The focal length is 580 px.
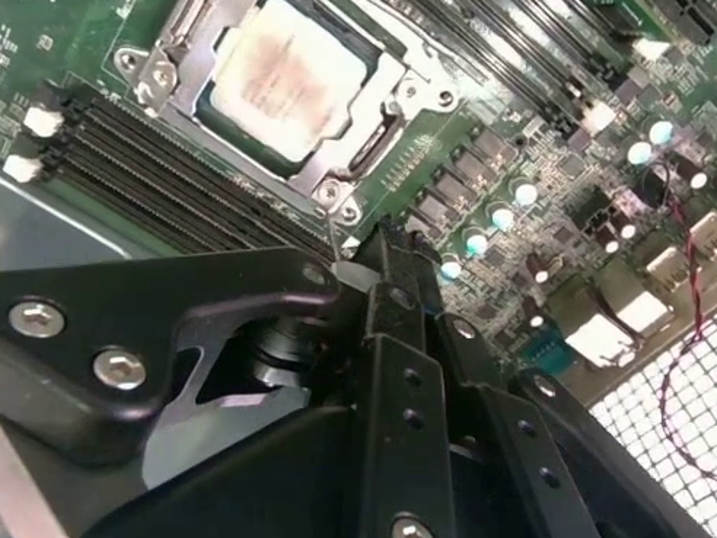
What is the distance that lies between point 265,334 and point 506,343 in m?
0.17

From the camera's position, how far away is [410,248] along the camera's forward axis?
0.15 meters

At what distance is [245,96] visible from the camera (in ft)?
0.64

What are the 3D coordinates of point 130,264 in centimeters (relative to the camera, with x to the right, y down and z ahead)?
(-3.4, -0.1, 8.7)

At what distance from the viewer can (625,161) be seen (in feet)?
0.70

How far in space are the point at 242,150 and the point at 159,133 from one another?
31mm

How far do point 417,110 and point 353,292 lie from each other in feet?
0.33

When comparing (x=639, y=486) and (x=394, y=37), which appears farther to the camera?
(x=394, y=37)

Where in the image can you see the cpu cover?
(330, 164)

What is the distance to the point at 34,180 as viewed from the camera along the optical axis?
0.22 meters

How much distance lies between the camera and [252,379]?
0.11 m

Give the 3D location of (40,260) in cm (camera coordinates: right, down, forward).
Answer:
(-12.1, -0.3, 21.9)

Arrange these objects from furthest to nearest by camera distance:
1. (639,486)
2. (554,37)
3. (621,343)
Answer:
1. (621,343)
2. (554,37)
3. (639,486)

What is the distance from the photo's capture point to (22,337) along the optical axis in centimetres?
6.6

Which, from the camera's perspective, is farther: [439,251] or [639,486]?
[439,251]

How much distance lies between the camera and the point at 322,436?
0.08 m

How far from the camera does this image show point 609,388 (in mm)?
224

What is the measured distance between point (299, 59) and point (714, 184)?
6.20 inches
